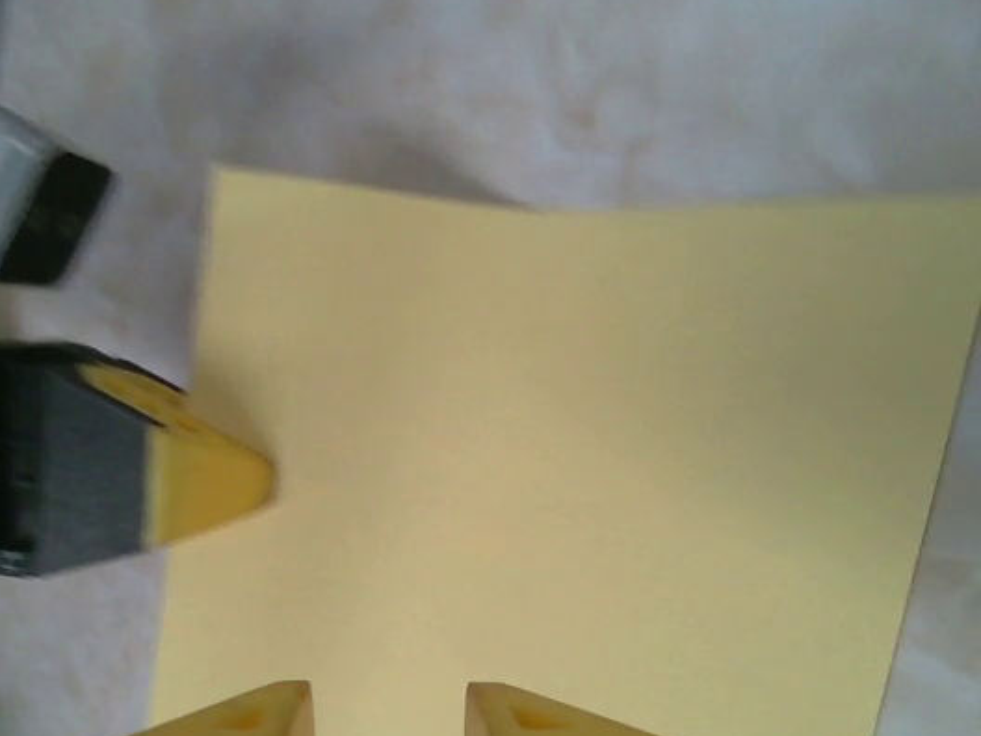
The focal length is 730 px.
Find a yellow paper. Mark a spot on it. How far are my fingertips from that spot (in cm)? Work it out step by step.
Where the fingertips would meet: pixel (391, 719), depth ≈ 9.3 cm
Yellow paper: pixel (606, 461), depth ≈ 18.4 cm
Ahead = object depth - fingertip depth = 18.4 - 9.3 = 9.1 cm
Right of the fingertips ≈ 5.5 cm
Down from the fingertips ≈ -3.1 cm
Straight-line distance = √(ahead² + right² + down²) = √(9.1² + 5.5² + (-3.1)²) = 11.1 cm
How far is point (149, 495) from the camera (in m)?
0.200
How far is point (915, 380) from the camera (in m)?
0.140
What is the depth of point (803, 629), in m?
0.149
